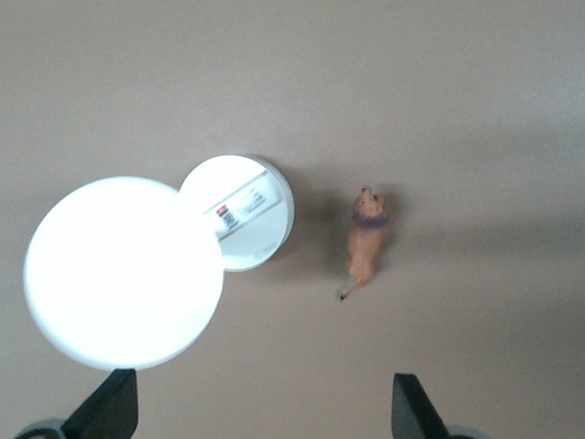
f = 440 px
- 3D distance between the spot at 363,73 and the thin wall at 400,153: no thin wall visible
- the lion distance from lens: 394 millimeters
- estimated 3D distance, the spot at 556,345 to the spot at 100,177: 526 millimeters
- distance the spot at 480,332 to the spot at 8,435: 637 millimeters
